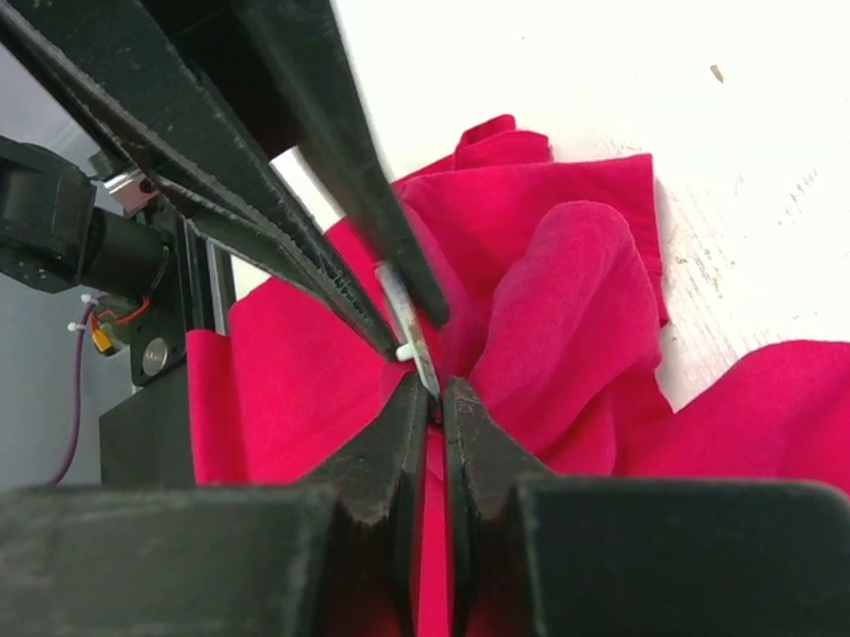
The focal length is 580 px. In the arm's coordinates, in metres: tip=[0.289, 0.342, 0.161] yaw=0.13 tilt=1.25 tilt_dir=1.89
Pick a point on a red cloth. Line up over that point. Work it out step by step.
Red cloth: pixel (824, 412)
Spot straight below the gripper: (596, 445)
Gap right in the picture ~ 0.093 m
Gap up in the picture ~ 0.007 m
Picture right, in the arm's axes = (cos(yaw), sin(yaw)) = (cos(0.13), sin(0.13)) = (0.992, 0.130)
Picture up, in the arm's axes = (-sin(yaw), cos(yaw)) = (-0.130, 0.992)
Move = gap right * picture right + gap up * picture up = 0.093 * (0.992, 0.130) + 0.007 * (-0.130, 0.992) = (0.091, 0.019) m
Goal = tip + move = (0.289, 0.342) + (0.091, 0.019) = (0.380, 0.361) m
Distance to move = sqrt(0.091**2 + 0.019**2) = 0.093 m
Already lined up (within 0.02 m)? 0.093 >= 0.02, so no
